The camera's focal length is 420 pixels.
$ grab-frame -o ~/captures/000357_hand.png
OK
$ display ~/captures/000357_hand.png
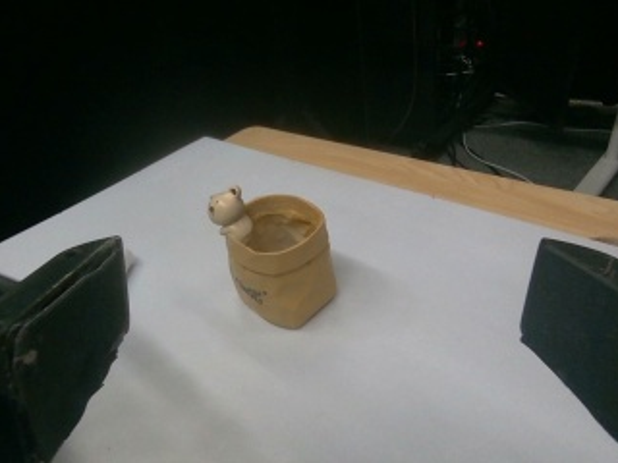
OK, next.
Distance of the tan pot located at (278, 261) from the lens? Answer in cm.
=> Approx. 28 centimetres.
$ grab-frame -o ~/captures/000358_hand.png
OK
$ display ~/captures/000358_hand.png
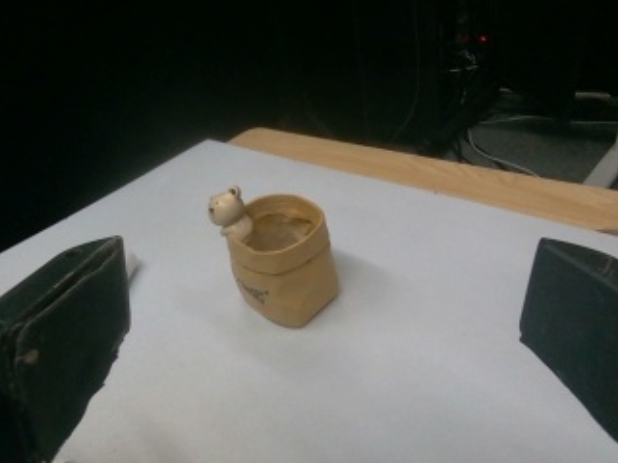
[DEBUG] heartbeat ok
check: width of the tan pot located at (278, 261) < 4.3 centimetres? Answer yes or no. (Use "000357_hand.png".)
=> No.
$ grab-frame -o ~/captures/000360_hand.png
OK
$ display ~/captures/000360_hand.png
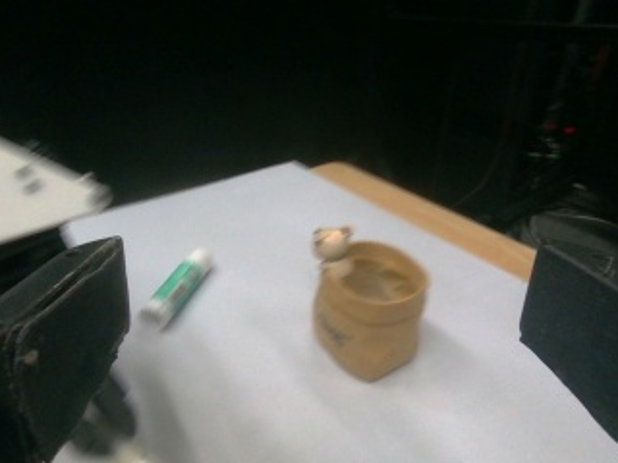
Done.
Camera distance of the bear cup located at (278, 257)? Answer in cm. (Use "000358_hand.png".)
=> Approx. 28 centimetres.
